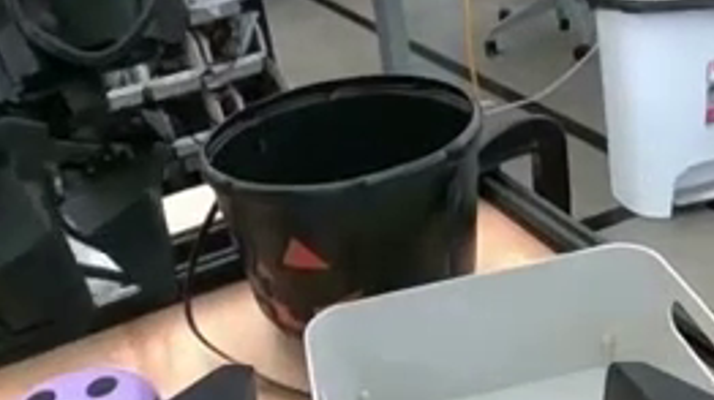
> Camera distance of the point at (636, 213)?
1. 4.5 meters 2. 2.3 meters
2. 2.3 meters
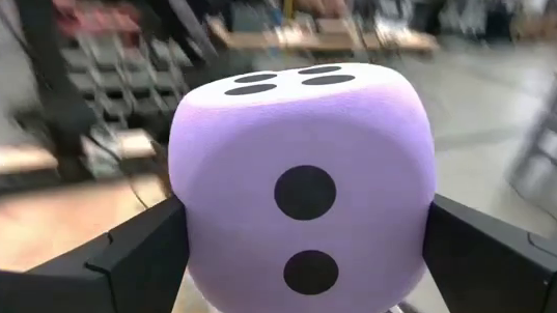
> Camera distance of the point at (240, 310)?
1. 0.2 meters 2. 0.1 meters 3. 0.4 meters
2. 0.1 meters
